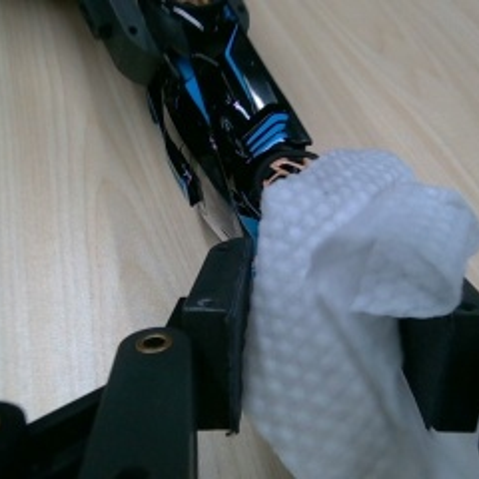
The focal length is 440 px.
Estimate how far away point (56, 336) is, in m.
0.14
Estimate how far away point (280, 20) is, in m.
0.26
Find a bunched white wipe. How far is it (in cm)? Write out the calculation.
Pixel: (344, 270)
Opposite edges: (252, 314), (446, 314)
Size in the image = 446 - 252 = 194 px
Real size: about 3.5 cm
Distance = focal length * real size / size in the image = 440 * 3.5 / 194 = 7.9 cm
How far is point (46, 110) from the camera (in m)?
0.20
